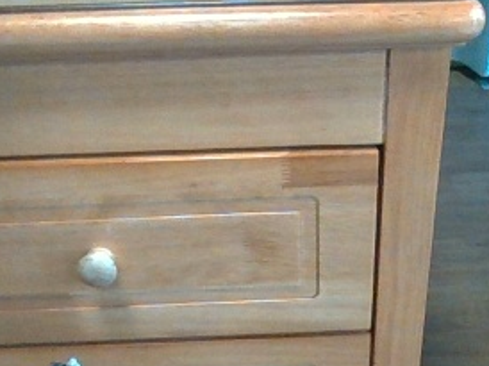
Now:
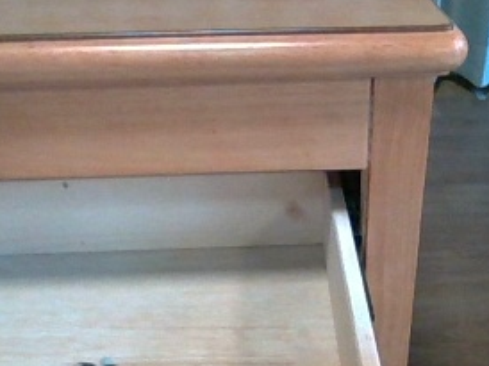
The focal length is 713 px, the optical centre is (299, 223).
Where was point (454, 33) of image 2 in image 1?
[471, 2]
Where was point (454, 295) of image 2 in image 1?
[463, 283]
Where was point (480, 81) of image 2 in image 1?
[485, 70]
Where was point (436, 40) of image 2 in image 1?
[454, 9]
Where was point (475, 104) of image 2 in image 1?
[480, 94]
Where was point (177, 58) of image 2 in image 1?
[189, 28]
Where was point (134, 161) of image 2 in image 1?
[145, 136]
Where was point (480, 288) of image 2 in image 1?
out of view
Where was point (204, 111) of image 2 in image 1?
[216, 84]
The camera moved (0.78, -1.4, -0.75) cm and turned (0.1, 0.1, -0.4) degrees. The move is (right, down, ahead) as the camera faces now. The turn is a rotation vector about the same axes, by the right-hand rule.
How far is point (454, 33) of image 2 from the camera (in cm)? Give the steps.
Same point in image 1: (471, 2)
Lens distortion: small
Corrected for the turn = (471, 2) rotated by (-0.1, -0.1, 0.4) degrees = (471, 5)
Disparity in y = 5 - 33 = -28 px
Pixels from centre = 5 - 223 = -218 px
Depth = (focal length · move down - pixels from centre · move ahead) / disparity = (713 · (-1.4) - (-218) · (-0.75)) / (-28) = (-998.2 - 163.5) / (-28) = -1161.7 / (-28) = 41.5 cm
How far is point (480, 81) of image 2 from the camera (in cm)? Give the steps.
Same point in image 1: (485, 70)
Lens distortion: small
Corrected for the turn = (485, 70) rotated by (-0.1, -0.1, 0.4) degrees = (485, 73)
Disparity in y = 73 - 81 = -8 px, too small to triangulate
Depth by eye ≈ 159.4 cm
